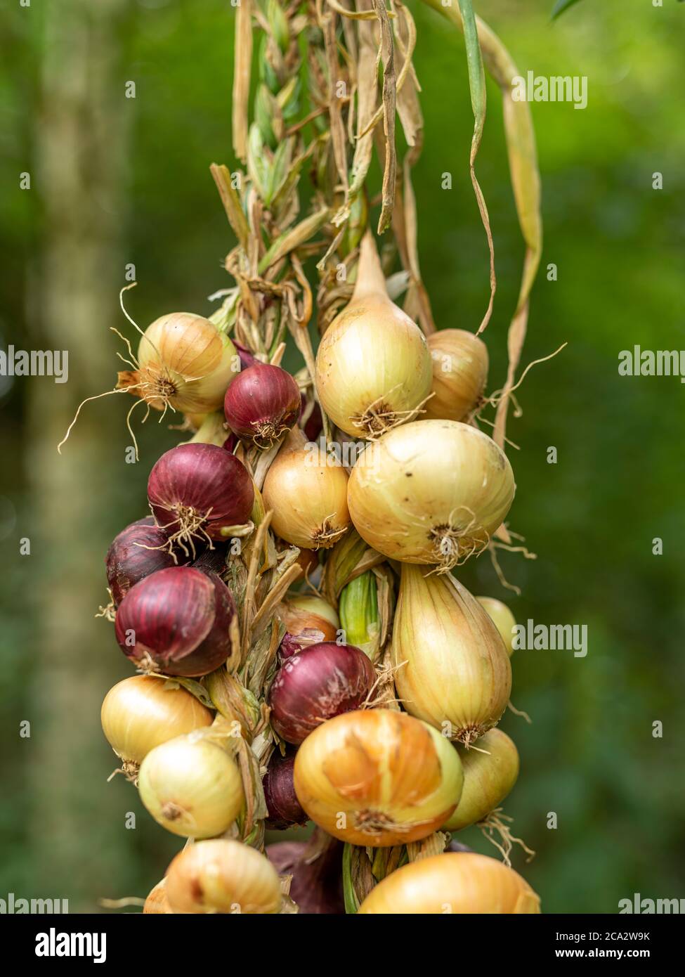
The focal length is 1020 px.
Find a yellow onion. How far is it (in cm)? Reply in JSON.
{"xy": [372, 358], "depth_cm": 56.7}
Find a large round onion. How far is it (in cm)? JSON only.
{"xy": [452, 887], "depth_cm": 48.0}
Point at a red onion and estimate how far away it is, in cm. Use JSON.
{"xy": [176, 621], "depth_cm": 51.7}
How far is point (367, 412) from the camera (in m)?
0.57
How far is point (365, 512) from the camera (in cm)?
55.3
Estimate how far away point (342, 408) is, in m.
0.58
